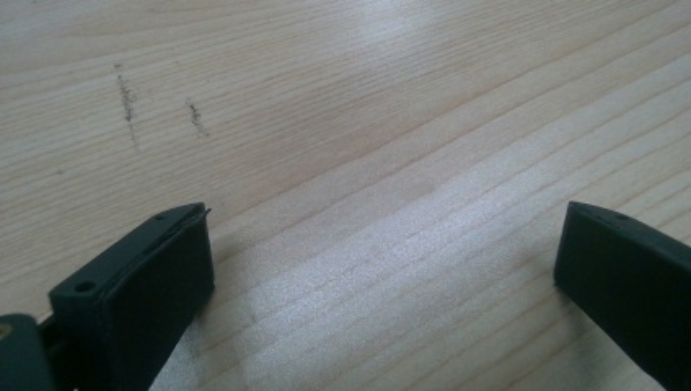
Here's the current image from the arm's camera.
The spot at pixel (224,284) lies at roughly 3.8 in from the camera.
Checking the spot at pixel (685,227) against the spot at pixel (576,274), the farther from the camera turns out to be the spot at pixel (685,227).
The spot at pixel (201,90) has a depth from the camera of 5.0 in.
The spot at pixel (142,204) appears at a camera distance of 4.2 in.
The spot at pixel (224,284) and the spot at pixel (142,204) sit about 1.5 in from each other.
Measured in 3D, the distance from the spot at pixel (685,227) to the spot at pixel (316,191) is 4.2 in.
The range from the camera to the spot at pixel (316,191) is 4.2 in.
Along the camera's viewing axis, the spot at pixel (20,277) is 3.8 in out.
